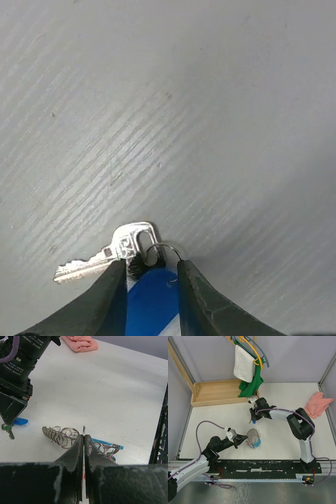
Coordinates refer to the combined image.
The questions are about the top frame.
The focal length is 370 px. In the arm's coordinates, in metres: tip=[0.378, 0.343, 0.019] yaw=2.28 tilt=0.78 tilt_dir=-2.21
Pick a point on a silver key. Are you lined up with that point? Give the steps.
Silver key: pixel (102, 252)
Where the gripper would land if lowered vertically: (157, 262)
Offset right in the image ≈ -0.024 m
Offset up in the image ≈ 0.002 m
Image right, in the arm's axes = (cos(yaw), sin(yaw)) = (cos(2.28), sin(2.28)) = (-0.651, 0.759)
Image up, in the arm's axes = (-sin(yaw), cos(yaw)) = (-0.759, -0.651)
Move = offset right × image right + offset up × image up = -0.024 × (-0.651, 0.759) + 0.002 × (-0.759, -0.651) = (0.014, -0.020) m
New position = tip + move = (0.378, 0.343) + (0.014, -0.020) = (0.392, 0.323) m
Distance to move = √(0.014² + (-0.020)²) = 0.024 m
Lined up (within 0.02 m)? 0.024 ≥ 0.02, so no
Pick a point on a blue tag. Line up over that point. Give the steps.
Blue tag: pixel (150, 309)
Where the gripper would land if lowered vertically: (157, 262)
Offset right in the image ≈ -0.003 m
Offset up in the image ≈ -0.020 m
Image right, in the arm's axes = (cos(yaw), sin(yaw)) = (cos(2.28), sin(2.28)) = (-0.651, 0.759)
Image up, in the arm's axes = (-sin(yaw), cos(yaw)) = (-0.759, -0.651)
Move = offset right × image right + offset up × image up = -0.003 × (-0.651, 0.759) + (-0.020) × (-0.759, -0.651) = (0.017, 0.011) m
New position = tip + move = (0.378, 0.343) + (0.017, 0.011) = (0.395, 0.354) m
Distance to move = √(0.017² + 0.011²) = 0.02025 m
Lined up before the move (within 0.02 m)? 0.02025 ≥ 0.02, so no
